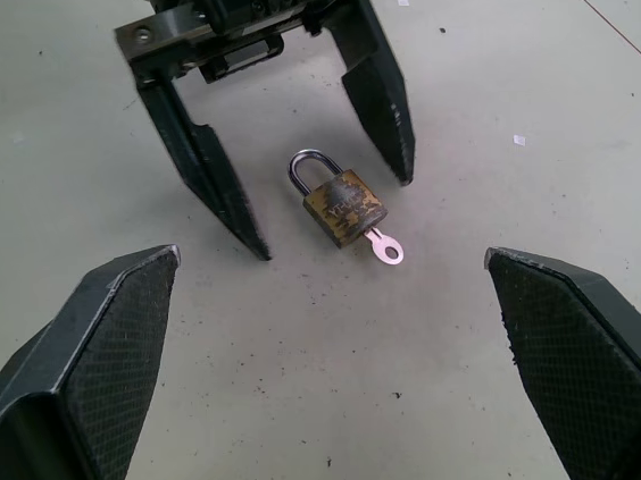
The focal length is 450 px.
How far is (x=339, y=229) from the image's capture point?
0.548 ft

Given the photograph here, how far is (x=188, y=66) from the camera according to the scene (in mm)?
142

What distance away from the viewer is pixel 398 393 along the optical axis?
0.497ft

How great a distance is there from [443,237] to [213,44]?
110 millimetres

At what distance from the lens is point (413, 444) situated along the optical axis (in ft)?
0.47

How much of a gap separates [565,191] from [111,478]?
0.642 feet

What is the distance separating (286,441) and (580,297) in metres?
0.10

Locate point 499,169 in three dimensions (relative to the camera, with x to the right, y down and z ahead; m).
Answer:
(0.077, -0.030, 0.195)

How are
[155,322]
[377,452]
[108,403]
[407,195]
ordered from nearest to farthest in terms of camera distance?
[108,403] → [155,322] → [377,452] → [407,195]

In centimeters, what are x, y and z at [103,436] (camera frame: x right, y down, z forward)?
(-3.1, 2.9, 6.4)

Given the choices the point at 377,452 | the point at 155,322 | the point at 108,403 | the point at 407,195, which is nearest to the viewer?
the point at 108,403

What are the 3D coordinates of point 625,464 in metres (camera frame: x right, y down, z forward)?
(0.041, 0.030, 0.063)

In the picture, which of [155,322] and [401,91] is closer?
[155,322]

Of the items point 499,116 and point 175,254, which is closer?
point 175,254

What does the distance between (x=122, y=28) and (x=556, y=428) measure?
0.456 feet

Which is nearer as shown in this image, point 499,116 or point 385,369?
point 385,369

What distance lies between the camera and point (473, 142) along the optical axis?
0.20m

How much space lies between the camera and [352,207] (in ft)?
0.55

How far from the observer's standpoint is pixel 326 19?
6.39 inches

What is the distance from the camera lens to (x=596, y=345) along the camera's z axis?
6.9 centimetres

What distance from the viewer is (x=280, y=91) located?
198 millimetres

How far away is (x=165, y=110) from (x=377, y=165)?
8.8 cm

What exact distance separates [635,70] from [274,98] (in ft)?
0.61
